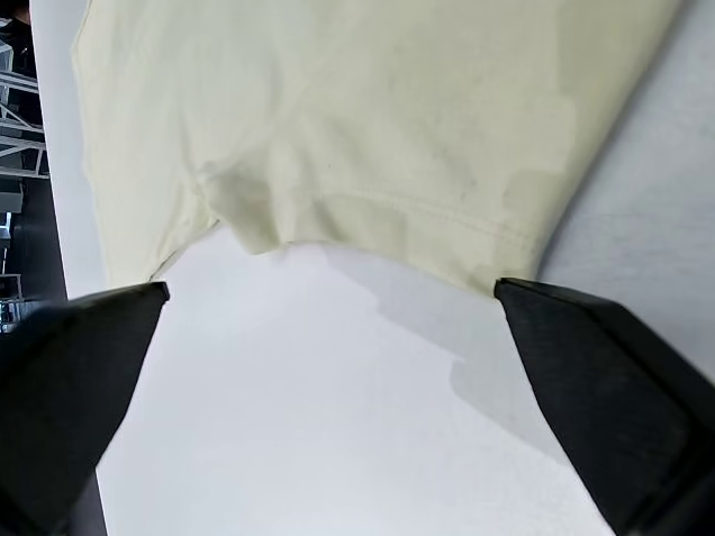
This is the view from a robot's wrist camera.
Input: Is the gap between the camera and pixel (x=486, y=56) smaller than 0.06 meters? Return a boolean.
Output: false
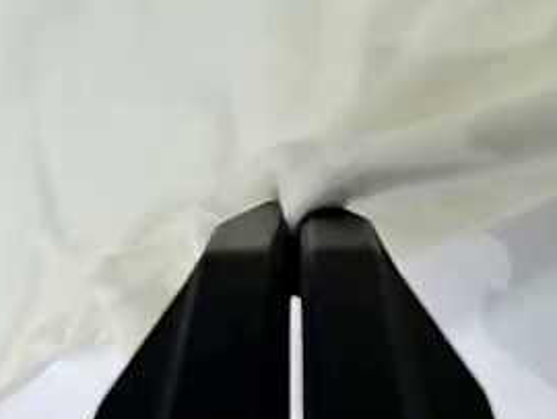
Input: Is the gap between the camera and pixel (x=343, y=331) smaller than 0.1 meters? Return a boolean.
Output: true
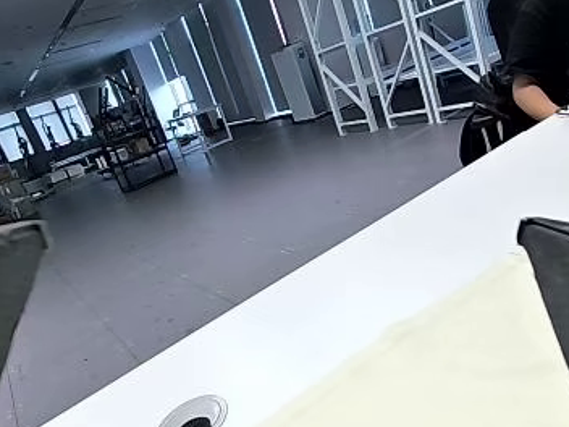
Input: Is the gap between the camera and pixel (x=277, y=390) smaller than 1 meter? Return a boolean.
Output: true
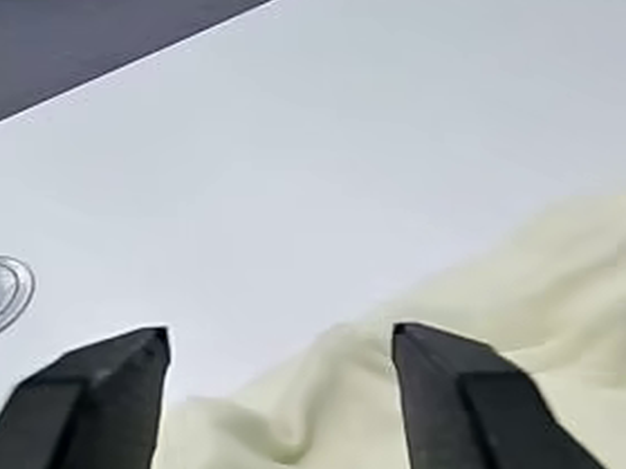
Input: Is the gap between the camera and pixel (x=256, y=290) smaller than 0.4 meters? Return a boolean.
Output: true
